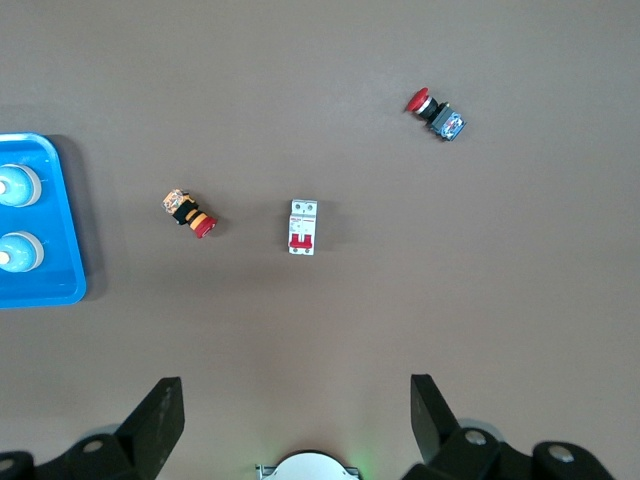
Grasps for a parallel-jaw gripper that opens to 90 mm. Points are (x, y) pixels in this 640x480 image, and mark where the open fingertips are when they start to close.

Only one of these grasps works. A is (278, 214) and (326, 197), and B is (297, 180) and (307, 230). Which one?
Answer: A

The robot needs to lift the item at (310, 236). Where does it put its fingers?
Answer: [[284, 225], [322, 227]]

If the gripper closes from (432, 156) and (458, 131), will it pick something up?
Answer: No

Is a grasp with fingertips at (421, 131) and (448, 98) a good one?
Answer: Yes

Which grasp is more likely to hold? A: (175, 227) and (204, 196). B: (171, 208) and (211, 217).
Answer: A

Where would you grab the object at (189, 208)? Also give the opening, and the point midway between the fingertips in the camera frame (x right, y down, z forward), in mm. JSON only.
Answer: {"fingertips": [[179, 227], [203, 198]], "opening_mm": 61, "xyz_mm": [-199, -43, 588]}

